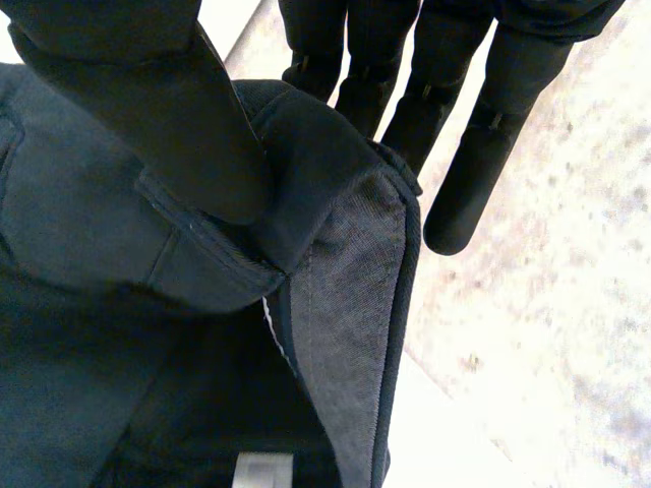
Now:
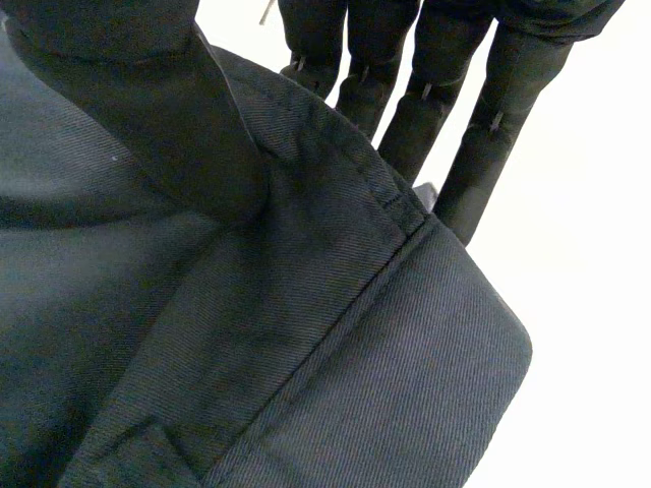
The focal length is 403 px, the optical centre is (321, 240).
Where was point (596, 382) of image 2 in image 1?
[490, 474]
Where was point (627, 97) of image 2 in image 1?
[494, 221]
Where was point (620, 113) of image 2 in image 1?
[491, 233]
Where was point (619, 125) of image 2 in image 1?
[491, 243]
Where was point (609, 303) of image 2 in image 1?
[497, 395]
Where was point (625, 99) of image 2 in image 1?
[492, 222]
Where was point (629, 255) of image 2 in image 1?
[508, 352]
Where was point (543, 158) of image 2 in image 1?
[436, 266]
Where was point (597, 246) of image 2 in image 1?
[484, 344]
